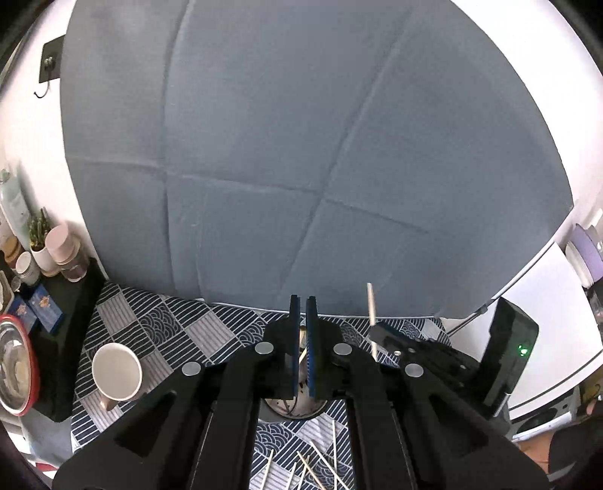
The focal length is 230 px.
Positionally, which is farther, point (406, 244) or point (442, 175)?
point (406, 244)

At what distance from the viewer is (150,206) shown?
0.269m

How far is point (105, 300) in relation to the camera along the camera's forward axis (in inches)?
13.97

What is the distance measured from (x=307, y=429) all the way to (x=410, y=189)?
45.3 cm

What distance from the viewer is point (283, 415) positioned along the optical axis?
23.0 centimetres

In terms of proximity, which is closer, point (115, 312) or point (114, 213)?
point (114, 213)

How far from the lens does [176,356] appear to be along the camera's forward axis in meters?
0.357

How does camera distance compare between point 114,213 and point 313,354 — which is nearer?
point 313,354

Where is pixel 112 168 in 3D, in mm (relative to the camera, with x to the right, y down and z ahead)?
(-246, -100, 216)

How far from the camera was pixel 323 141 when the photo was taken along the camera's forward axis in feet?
0.749

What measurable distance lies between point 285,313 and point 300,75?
461mm

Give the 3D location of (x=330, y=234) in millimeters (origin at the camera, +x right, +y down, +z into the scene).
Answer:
(43, -16, 329)

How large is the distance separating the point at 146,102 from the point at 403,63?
267 millimetres

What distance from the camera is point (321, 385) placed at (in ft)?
0.227

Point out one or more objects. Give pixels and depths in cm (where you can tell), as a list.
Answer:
- blue-grey backdrop (302,151): 23.5 cm
- red-rimmed metal bowl (15,366)
- patterned tablecloth (151,324): 37.5 cm
- round holder (294,409): 24.8 cm
- white mug (118,371)

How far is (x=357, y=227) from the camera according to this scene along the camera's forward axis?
1.058 ft

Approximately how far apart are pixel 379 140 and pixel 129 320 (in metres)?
0.526

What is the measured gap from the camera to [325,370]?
0.074 metres
